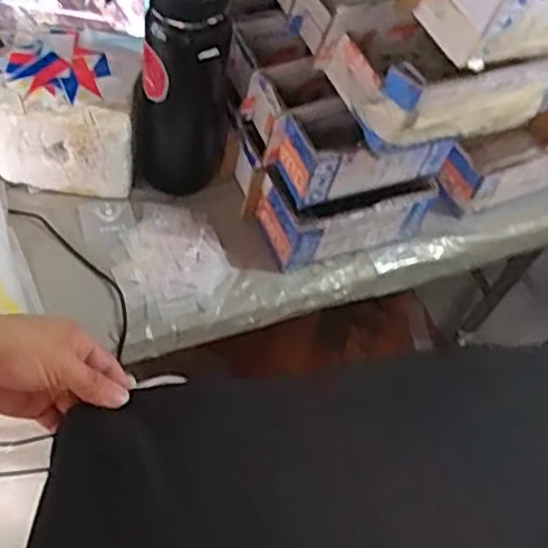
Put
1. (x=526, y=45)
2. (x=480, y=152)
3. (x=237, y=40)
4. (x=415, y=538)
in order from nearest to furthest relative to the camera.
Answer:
(x=415, y=538) < (x=526, y=45) < (x=237, y=40) < (x=480, y=152)

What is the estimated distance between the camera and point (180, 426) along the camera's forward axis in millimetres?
515

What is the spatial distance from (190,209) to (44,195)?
0.166 m

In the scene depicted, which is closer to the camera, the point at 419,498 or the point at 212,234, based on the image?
the point at 419,498

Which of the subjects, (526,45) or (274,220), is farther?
(274,220)

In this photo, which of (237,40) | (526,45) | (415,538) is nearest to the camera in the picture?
(415,538)

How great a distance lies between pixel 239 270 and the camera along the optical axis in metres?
0.734

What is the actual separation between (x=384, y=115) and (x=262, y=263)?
226 millimetres

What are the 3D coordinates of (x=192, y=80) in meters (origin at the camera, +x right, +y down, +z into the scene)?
(-0.083, -0.198, 0.704)

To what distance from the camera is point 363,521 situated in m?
0.496

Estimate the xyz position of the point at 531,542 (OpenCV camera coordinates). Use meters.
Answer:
(0.155, 0.162, 0.474)

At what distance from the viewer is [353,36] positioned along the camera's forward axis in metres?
0.642

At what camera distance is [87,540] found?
0.491 meters

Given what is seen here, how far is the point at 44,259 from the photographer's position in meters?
0.724

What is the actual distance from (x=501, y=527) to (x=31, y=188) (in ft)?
1.812

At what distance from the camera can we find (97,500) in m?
0.497

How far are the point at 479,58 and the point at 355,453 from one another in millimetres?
315

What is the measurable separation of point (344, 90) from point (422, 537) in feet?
1.216

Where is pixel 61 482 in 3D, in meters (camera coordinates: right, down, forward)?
(-0.150, 0.146, 0.496)

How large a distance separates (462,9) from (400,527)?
0.380 m

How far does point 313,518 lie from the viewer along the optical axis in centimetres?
50.0

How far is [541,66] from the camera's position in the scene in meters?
0.608
